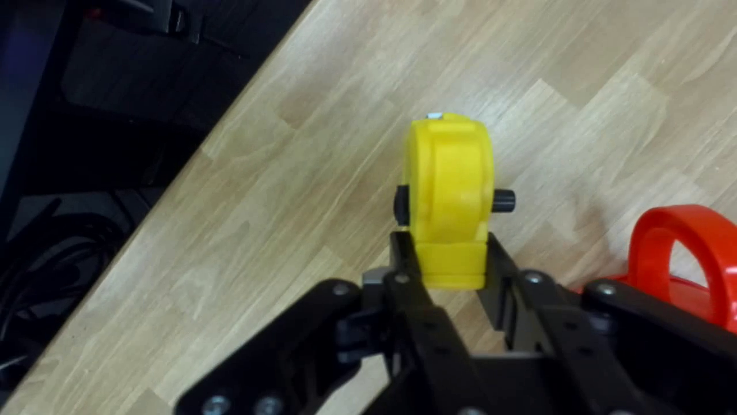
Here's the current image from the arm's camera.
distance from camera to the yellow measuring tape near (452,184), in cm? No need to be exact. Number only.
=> 15
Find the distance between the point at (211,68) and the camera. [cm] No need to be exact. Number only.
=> 105
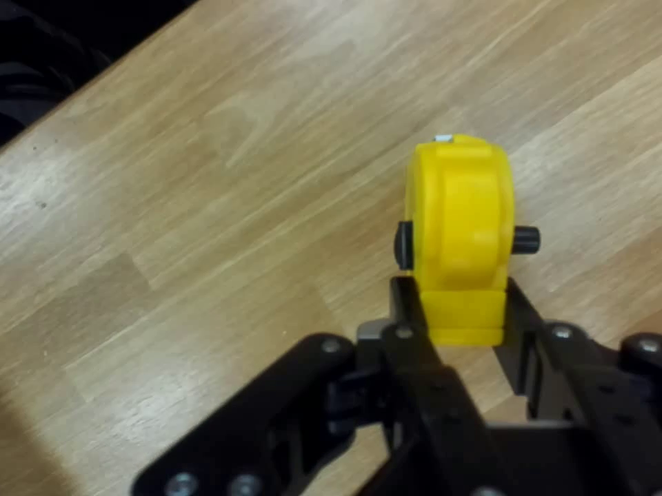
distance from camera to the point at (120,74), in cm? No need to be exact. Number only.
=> 22
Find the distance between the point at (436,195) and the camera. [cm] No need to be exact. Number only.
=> 14
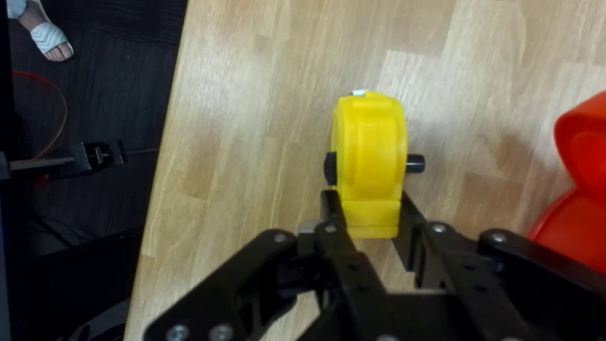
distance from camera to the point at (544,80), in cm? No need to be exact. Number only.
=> 17
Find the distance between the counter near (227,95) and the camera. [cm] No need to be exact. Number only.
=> 20
